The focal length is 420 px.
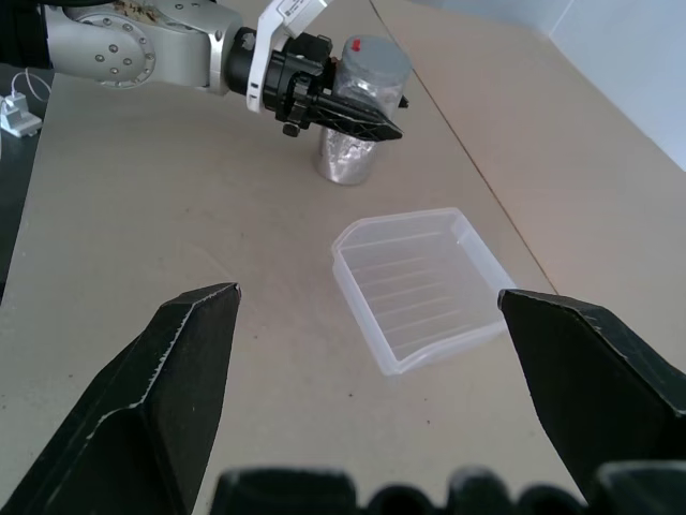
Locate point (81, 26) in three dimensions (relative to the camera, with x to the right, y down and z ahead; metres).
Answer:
(-0.158, -0.142, 0.260)

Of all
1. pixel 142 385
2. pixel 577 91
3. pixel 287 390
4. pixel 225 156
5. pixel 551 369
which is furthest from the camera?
pixel 577 91

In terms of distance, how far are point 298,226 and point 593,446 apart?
0.880 ft

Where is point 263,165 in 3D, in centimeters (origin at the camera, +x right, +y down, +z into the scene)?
(-6.2, -7.5, 35.2)

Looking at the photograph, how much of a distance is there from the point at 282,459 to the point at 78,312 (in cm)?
14.1

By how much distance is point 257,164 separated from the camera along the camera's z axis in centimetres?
35.1

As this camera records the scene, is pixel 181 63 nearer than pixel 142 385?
No

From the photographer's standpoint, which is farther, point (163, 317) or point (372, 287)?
point (372, 287)

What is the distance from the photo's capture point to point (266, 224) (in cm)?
31.6

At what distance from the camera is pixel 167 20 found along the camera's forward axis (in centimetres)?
27.5

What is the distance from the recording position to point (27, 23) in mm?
252

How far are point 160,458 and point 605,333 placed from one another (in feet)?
0.239

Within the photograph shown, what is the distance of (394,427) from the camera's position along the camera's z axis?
248 millimetres

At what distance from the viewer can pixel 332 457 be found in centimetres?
22.8

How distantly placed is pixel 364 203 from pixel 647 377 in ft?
1.013

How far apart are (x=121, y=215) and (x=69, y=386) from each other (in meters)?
0.117

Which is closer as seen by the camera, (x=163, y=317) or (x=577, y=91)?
(x=163, y=317)

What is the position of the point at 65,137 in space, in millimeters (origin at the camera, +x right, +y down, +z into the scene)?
(-197, -86, 305)

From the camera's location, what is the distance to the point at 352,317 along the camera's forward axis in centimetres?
28.7

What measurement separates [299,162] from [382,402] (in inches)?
8.39

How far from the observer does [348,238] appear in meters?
0.309

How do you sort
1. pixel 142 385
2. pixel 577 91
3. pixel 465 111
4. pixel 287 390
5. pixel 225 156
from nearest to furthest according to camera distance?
pixel 142 385 < pixel 287 390 < pixel 225 156 < pixel 465 111 < pixel 577 91

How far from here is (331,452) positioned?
230 mm
